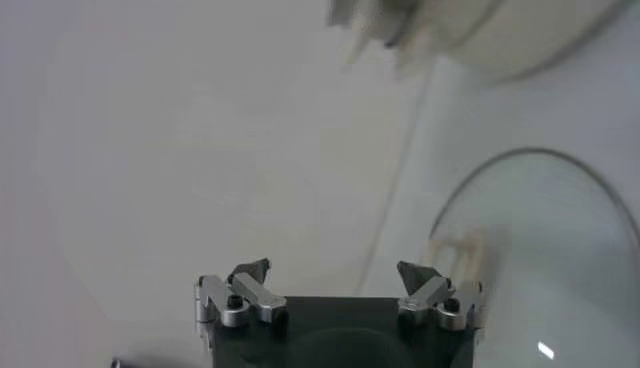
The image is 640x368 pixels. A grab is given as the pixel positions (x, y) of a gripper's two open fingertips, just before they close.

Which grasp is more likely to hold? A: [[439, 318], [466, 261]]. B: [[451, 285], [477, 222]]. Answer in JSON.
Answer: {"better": "B", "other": "finger_hits_object"}

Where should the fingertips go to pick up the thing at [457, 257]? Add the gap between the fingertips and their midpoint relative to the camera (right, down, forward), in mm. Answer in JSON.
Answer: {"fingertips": [[455, 283], [469, 225]], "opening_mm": 67, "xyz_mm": [158, 77, 369]}

